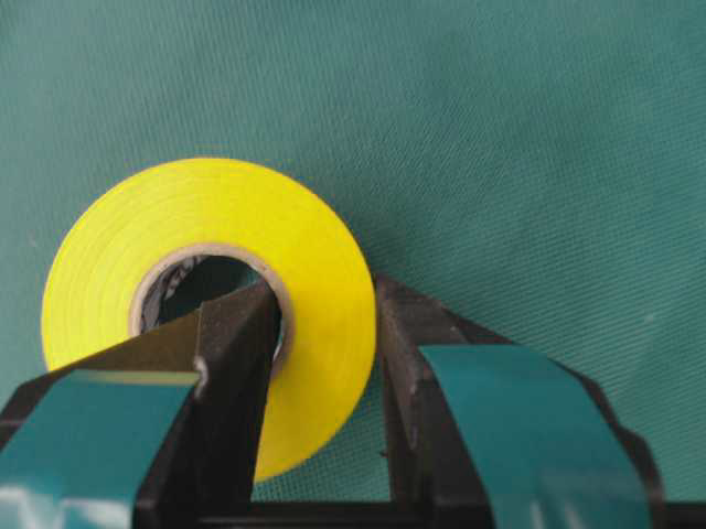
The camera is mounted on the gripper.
Tell me: the surface at (275, 315) or the surface at (84, 179), which is nearer the camera? It looks like the surface at (275, 315) is nearer.
Tell me the distance from the viewpoint to the surface at (311, 63). Roughly 18.3 cm.
Depth reading at the surface at (339, 489)? The camera is 18.4 cm from the surface at (339, 489).
Distance of the surface at (555, 121) from the lens? About 18.8 cm from the camera.
What distance separates the surface at (311, 63) from the surface at (111, 112)? About 5.2 cm, straight-line.
Estimate the camera's range to the surface at (67, 17). Close to 17.9 cm.
How far away does the surface at (111, 112) sit from the point where this was shot? I'd estimate 18.0 cm.
